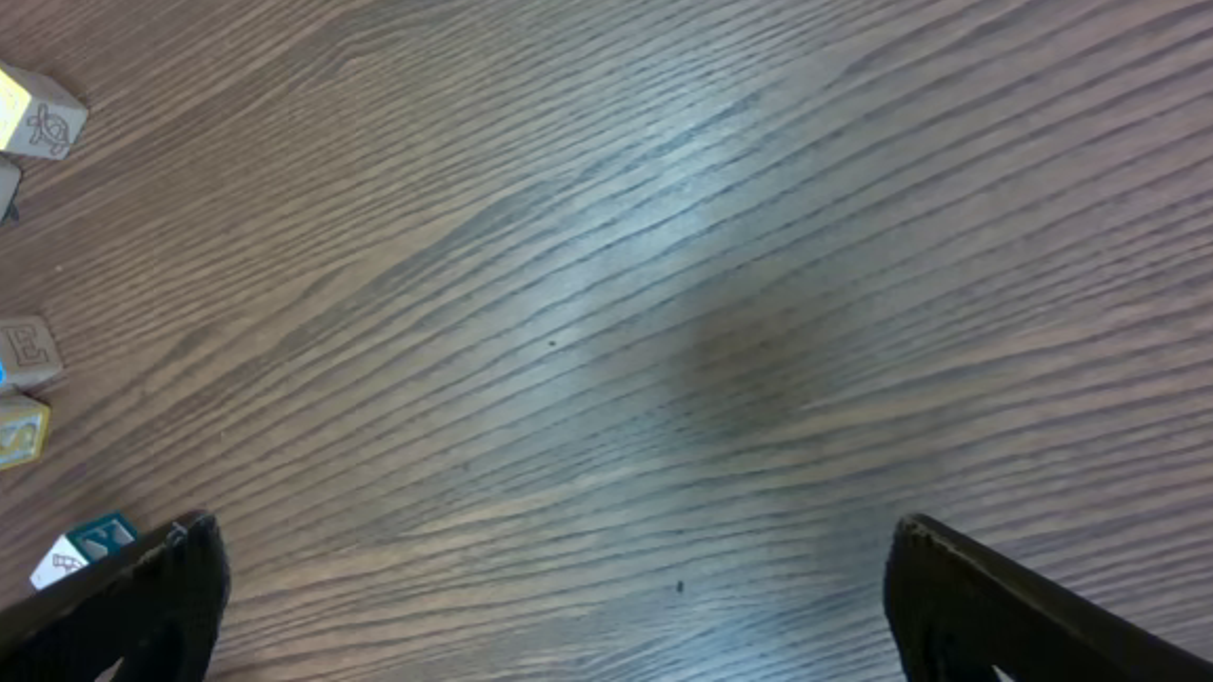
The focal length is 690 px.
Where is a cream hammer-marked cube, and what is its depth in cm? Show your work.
Position in the image: (22, 112)
Edges: (4, 151), (42, 75)
Size in pixels = √((42 − 4)² + (151 − 75)²) = 85 px
Physical size ≈ 3.8 cm
Distance from the camera = focal length × physical size / size in pixels = 690 × 3.8 / 85 = 30.8 cm
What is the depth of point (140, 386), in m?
0.326
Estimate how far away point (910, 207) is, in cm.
24.8
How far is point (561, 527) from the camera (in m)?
0.284
